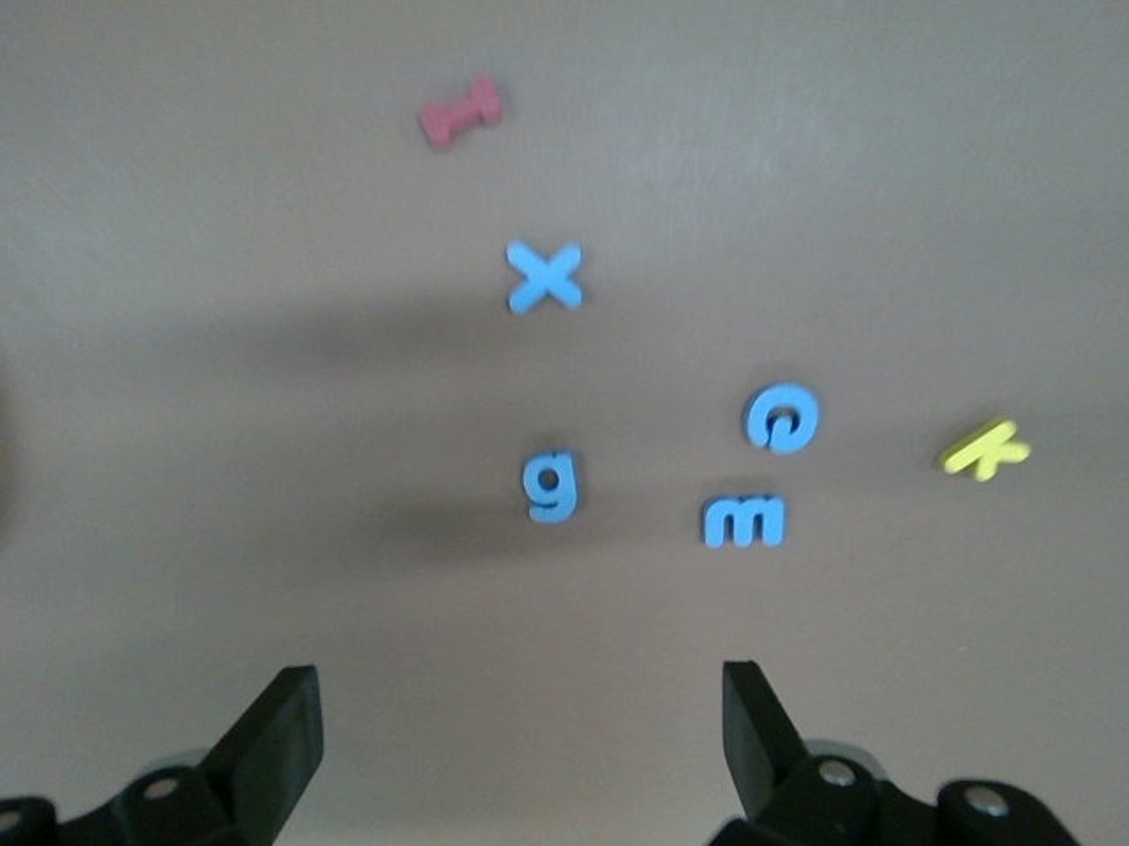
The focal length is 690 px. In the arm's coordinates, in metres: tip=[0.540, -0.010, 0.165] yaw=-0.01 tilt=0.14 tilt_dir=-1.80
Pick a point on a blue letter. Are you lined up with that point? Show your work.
Blue letter: at (551, 476)
Going straight down, the gripper lands at: (551, 470)
Error right in the picture ≈ 0.000 m
Error up in the picture ≈ -0.004 m
Picture right, in the arm's axes = (cos(yaw), sin(yaw)) = (cos(-0.01), sin(-0.01)) = (1.000, -0.010)
Picture up, in the arm's axes = (-sin(yaw), cos(yaw)) = (0.010, 1.000)
Move = error right · picture right + error up · picture up = 0.000 · (1.000, -0.010) + (-0.004) · (0.010, 1.000) = (0.000, -0.004) m
Goal = tip + move = (0.540, -0.010) + (0.000, -0.004) = (0.540, -0.014) m
Distance to move = √(0.000² + (-0.004)²) = 0.004 m
Lined up (within 0.02 m)? 0.004 < 0.02, so yes
